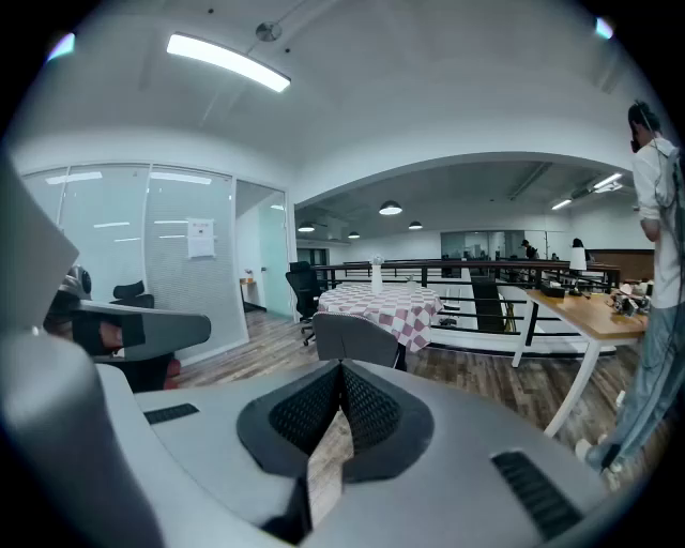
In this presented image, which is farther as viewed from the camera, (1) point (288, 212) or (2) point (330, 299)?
(1) point (288, 212)

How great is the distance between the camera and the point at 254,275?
3.408 meters

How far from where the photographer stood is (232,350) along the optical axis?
1.801m

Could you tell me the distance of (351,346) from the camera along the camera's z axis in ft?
2.287

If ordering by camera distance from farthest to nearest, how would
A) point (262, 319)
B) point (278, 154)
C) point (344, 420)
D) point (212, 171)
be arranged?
1. point (262, 319)
2. point (278, 154)
3. point (212, 171)
4. point (344, 420)

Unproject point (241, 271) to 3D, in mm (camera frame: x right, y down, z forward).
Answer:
(-2607, -169, 3737)

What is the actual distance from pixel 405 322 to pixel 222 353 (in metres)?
2.227

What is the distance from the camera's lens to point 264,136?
79.08 inches

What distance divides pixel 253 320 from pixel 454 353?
130.64 inches

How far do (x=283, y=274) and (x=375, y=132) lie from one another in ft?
8.606

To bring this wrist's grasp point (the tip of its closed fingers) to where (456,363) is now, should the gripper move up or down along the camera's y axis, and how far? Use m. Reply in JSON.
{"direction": "down", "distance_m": 0.794}

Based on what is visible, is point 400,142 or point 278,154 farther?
point 278,154

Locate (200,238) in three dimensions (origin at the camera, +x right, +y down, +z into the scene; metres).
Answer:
(-1.693, -0.473, 1.525)

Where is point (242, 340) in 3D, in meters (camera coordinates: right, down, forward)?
(-1.421, 0.887, 1.980)

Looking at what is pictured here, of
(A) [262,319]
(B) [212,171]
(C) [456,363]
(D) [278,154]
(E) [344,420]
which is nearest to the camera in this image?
(E) [344,420]

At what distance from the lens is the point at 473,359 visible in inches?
50.83

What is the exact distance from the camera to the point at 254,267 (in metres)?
3.332

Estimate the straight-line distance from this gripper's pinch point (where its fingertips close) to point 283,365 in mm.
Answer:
1803

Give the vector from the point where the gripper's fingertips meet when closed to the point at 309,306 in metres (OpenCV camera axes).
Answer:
(-0.431, 0.323, 1.963)

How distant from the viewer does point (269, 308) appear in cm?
318.7

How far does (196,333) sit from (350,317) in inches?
22.92

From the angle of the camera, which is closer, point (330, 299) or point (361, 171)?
point (330, 299)

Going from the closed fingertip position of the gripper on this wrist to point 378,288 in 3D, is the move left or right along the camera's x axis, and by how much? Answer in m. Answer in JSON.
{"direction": "right", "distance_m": 0.306}

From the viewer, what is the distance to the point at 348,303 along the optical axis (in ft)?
3.628

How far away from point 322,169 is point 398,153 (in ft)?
3.959

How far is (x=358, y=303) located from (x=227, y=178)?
7.631ft

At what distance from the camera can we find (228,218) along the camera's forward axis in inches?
70.18
